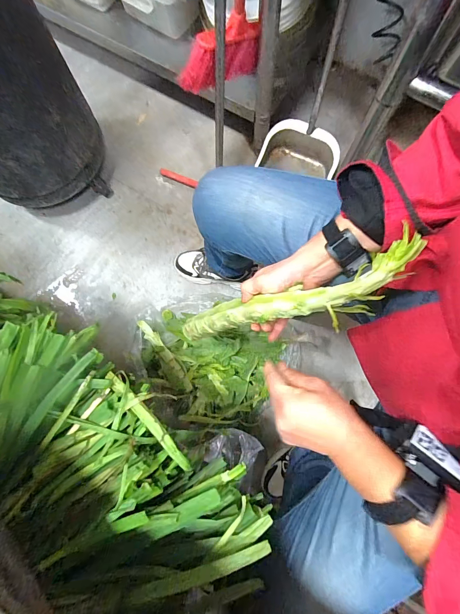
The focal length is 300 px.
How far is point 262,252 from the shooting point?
1.541 feet

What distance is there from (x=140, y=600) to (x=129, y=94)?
1371mm

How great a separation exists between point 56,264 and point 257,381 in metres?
0.757

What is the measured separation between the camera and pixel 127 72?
1.127 m

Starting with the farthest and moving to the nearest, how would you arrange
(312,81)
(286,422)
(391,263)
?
(312,81)
(286,422)
(391,263)

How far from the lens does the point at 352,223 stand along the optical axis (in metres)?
0.366

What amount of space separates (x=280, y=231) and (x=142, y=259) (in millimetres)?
669

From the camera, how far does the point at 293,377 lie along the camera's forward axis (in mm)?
357

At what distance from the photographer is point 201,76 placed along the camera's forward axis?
25.36 inches

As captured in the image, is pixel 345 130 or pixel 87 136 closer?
pixel 87 136

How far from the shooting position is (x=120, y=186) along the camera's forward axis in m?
1.048

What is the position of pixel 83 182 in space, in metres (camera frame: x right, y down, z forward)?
(-0.462, -0.391, 0.954)

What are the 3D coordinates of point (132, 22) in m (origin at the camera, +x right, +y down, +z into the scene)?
(-0.306, -0.889, 0.947)

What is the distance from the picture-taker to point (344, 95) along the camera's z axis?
1.142 metres

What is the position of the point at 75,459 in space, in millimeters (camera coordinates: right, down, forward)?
(-174, 171, 341)

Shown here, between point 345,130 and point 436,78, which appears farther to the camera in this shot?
point 345,130

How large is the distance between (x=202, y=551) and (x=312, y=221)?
1.405 feet

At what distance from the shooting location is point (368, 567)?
373mm

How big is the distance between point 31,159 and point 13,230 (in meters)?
0.379

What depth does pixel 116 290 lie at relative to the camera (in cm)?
99.7

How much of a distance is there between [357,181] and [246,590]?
0.544m

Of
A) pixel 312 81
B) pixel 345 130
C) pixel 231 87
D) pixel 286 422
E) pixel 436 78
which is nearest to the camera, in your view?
pixel 286 422

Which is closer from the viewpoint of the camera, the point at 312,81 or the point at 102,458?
the point at 102,458
